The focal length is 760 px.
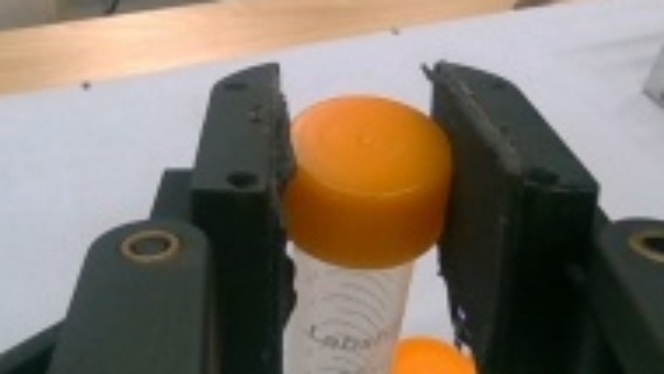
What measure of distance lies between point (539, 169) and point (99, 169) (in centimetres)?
30.8

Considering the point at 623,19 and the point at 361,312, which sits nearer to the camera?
the point at 361,312

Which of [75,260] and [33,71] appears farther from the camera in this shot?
[33,71]

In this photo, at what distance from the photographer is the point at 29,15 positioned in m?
1.70

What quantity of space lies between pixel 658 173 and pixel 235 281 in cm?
37.8

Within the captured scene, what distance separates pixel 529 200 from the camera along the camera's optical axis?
0.264 feet

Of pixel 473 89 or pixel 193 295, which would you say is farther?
pixel 473 89

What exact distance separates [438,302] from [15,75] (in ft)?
0.93

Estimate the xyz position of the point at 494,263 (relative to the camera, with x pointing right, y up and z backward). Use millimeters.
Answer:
(18, -8, -85)

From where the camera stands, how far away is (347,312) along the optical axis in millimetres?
112

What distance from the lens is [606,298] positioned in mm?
74

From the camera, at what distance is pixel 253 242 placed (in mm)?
80

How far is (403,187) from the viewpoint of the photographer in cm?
9.7

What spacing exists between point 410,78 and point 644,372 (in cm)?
39.5

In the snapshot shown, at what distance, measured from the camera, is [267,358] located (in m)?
0.09

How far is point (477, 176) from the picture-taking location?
0.09 m

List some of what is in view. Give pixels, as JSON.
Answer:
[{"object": "clear tube", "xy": [368, 200]}]

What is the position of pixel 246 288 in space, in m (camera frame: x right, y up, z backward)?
(-0.009, -0.011, -0.081)
